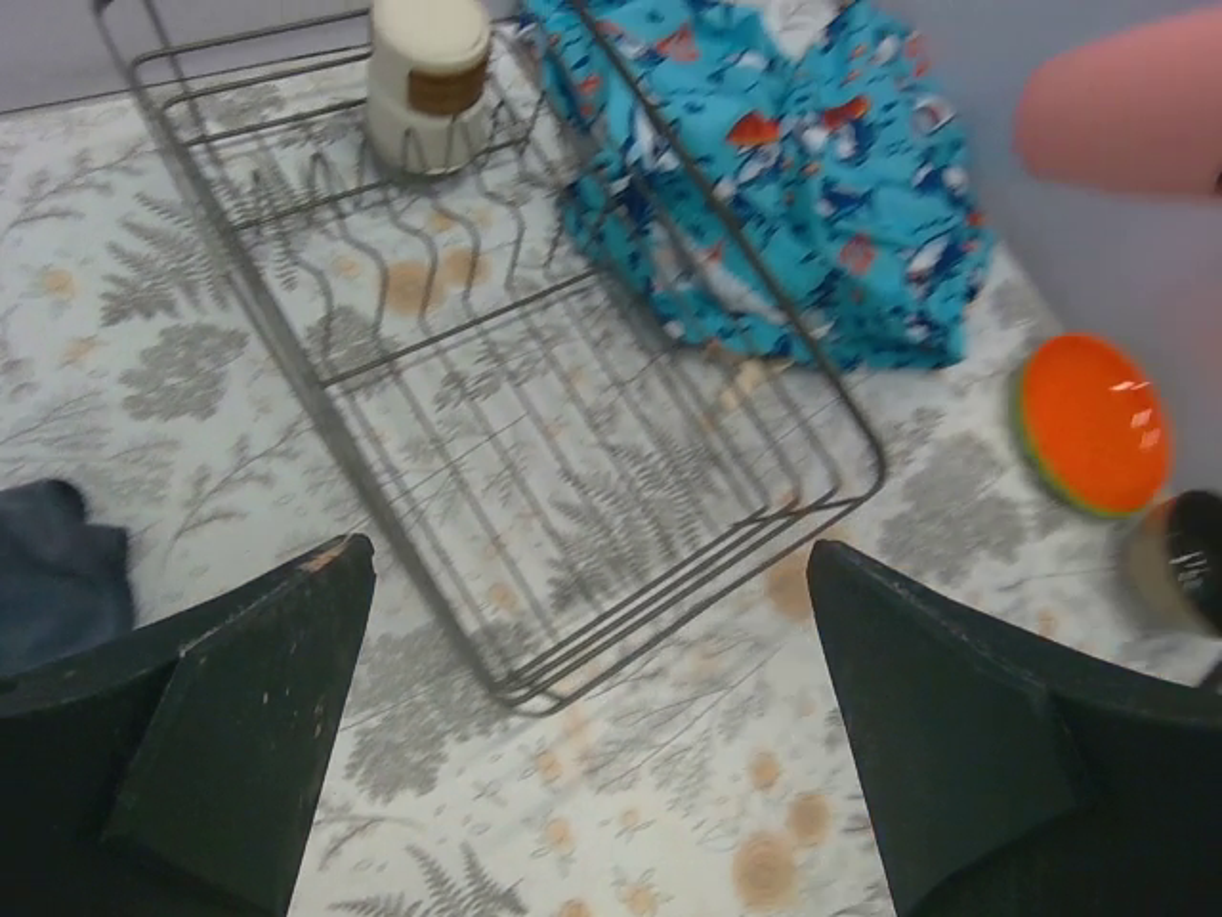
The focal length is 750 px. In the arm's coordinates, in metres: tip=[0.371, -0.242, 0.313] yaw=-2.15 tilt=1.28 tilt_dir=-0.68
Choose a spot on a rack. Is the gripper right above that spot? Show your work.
Rack: at (575, 478)
Spot straight below the gripper: (414, 688)
Gap right in the picture ≈ 0.086 m
Gap up in the picture ≈ 0.130 m
Picture right, in the arm's axes = (cos(yaw), sin(yaw)) = (cos(-2.15), sin(-2.15)) = (-0.547, -0.837)
Picture up, in the arm's axes = (-sin(yaw), cos(yaw)) = (0.837, -0.547)
Move = gap right · picture right + gap up · picture up = 0.086 · (-0.547, -0.837) + 0.130 · (0.837, -0.547) = (0.062, -0.143) m
Target = tip + move = (0.371, -0.242) + (0.062, -0.143) = (0.433, -0.385) m
Length of the move = √(0.062² + (-0.143)²) = 0.156 m
Lined up (within 0.02 m)? 0.156 ≥ 0.02, so no
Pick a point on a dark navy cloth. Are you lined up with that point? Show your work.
Dark navy cloth: at (65, 593)
Spot straight below the gripper: (414, 688)
Gap right in the picture ≈ -0.171 m
Gap up in the picture ≈ 0.034 m
Picture right, in the arm's axes = (cos(yaw), sin(yaw)) = (cos(-2.15), sin(-2.15)) = (-0.547, -0.837)
Picture up, in the arm's axes = (-sin(yaw), cos(yaw)) = (0.837, -0.547)
Move = gap right · picture right + gap up · picture up = -0.171 · (-0.547, -0.837) + 0.034 · (0.837, -0.547) = (0.122, 0.125) m
Target = tip + move = (0.371, -0.242) + (0.122, 0.125) = (0.493, -0.117) m
Length of the move = √(0.122² + 0.125²) = 0.175 m
Lined up (within 0.02 m)? 0.175 ≥ 0.02, so no
